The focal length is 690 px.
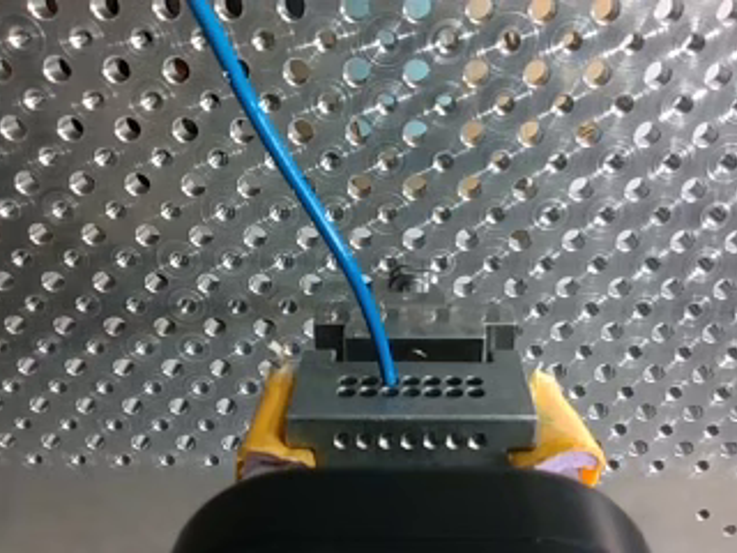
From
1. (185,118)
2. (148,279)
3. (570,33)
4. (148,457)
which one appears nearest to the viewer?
(570,33)

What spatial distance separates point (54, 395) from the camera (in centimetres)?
30.4

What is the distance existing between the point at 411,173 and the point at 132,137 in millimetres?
100

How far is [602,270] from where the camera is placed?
10.41 inches

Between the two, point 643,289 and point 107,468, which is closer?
point 643,289

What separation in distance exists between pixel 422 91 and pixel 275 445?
15.8cm

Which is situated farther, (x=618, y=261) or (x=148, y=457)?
(x=148, y=457)

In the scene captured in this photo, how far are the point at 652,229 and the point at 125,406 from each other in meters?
0.230

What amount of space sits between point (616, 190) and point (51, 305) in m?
0.223

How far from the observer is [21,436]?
12.44 inches

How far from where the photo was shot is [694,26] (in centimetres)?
22.3

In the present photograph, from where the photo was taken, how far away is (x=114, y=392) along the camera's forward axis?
0.303m

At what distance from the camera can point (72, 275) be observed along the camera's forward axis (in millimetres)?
277

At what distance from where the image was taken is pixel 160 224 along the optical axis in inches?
10.45

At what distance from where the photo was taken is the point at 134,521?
0.338 meters

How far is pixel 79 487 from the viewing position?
1.078ft

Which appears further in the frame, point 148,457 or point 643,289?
point 148,457

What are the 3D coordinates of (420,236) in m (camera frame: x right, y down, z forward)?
(0.020, -0.015, 0.262)

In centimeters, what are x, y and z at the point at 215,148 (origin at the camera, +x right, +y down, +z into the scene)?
(-5.4, -4.5, 25.1)

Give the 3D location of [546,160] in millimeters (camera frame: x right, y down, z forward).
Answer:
(64, -41, 246)

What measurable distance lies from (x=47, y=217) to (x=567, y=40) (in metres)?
0.197

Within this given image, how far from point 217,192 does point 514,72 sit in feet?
0.373

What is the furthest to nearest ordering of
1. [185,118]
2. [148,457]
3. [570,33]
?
[148,457] → [185,118] → [570,33]
